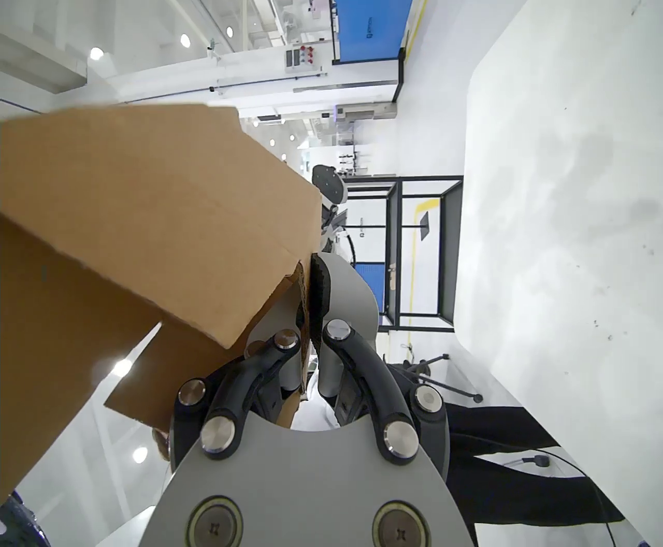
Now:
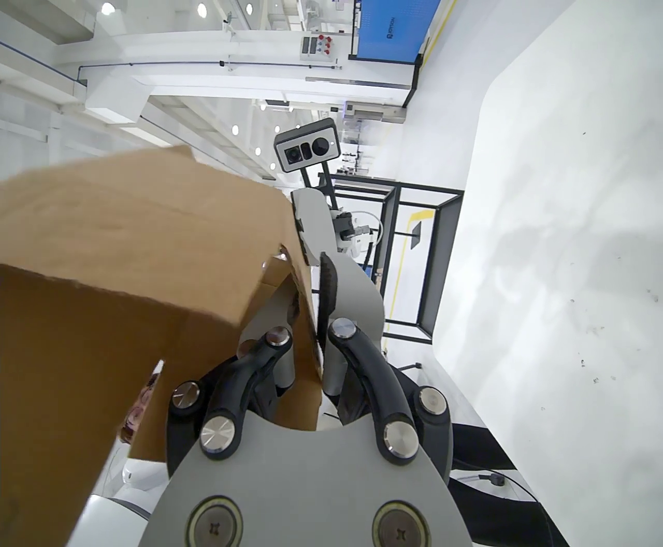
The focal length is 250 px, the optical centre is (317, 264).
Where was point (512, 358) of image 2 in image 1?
[532, 331]
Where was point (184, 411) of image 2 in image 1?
on the gripper
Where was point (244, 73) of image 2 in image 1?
[234, 95]
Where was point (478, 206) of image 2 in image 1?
[479, 190]
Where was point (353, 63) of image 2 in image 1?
[338, 68]
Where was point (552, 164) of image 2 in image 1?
[542, 142]
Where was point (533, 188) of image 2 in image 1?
[528, 167]
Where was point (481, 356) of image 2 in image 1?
[503, 334]
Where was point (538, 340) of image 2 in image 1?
[554, 310]
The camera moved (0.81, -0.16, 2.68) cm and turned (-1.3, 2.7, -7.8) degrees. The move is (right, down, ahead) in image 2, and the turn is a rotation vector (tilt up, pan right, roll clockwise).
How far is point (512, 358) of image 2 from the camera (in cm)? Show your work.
Match in image 1: (532, 331)
Lens distortion: too large to triangulate
Depth ≈ 33.1 cm
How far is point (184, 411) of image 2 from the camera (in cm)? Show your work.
Match in image 1: it moves with the camera, so can't triangulate
Depth ≈ 6.8 cm
